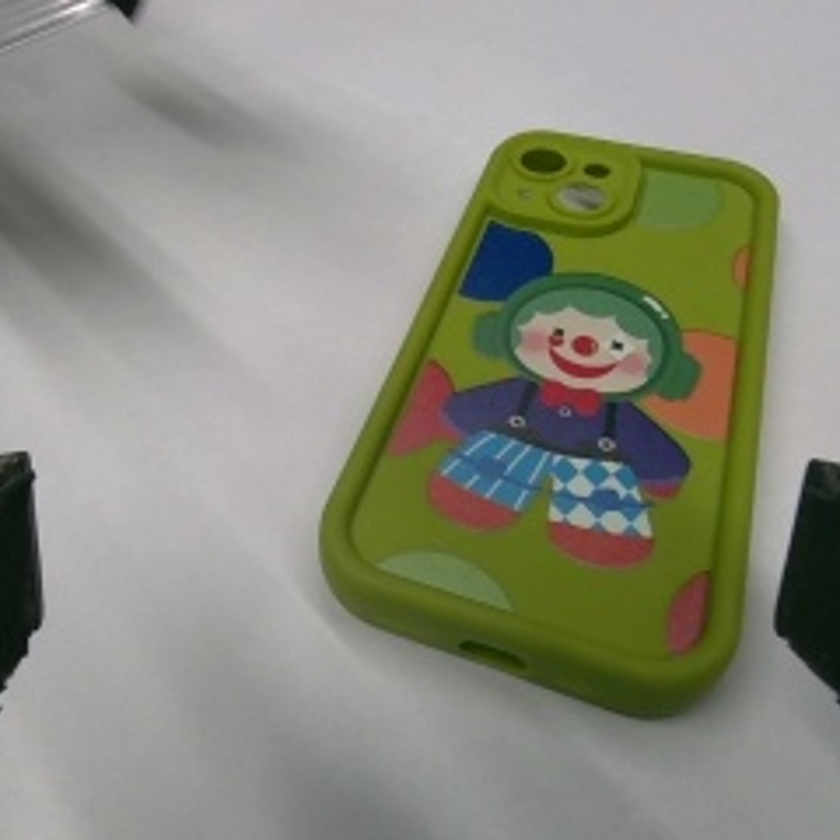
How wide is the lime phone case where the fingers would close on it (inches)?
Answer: About 2.9 inches.
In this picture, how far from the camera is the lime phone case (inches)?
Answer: About 5.6 inches.
